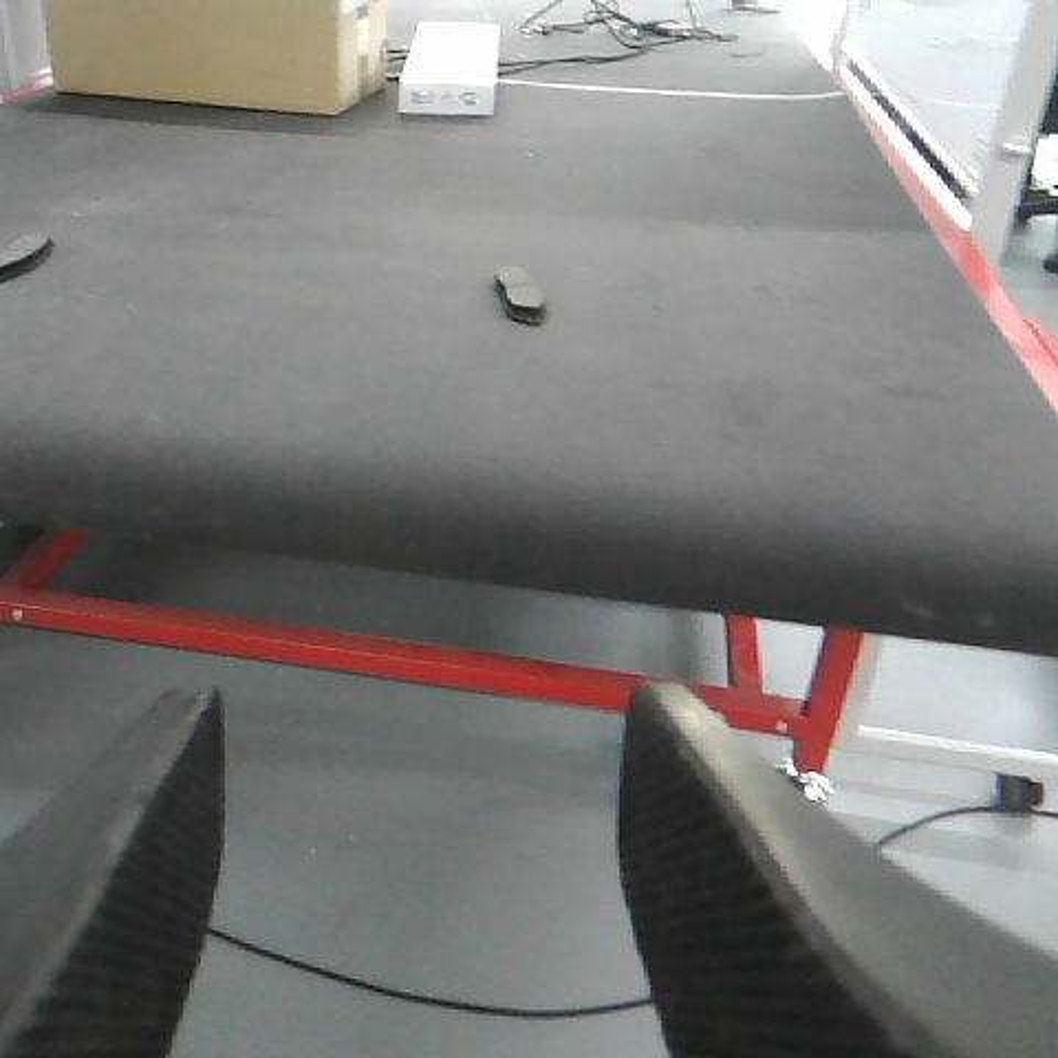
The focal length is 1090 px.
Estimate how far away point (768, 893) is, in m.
0.08
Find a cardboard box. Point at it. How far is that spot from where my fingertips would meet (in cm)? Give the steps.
Where the fingertips would meet: at (423, 765), depth ≈ 12.0 cm
Cardboard box: at (307, 56), depth ≈ 152.9 cm
Ahead = object depth - fingertip depth = 152.9 - 12.0 = 140.9 cm
Right of the fingertips ≈ -16.1 cm
Down from the fingertips ≈ -64.2 cm
Distance = sqrt(ahead^2 + right^2 + down^2) = sqrt(140.9^2 + (-16.1)^2 + (-64.2)^2) = 155.7 cm
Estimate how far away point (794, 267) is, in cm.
103.4
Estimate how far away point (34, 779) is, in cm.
155.9
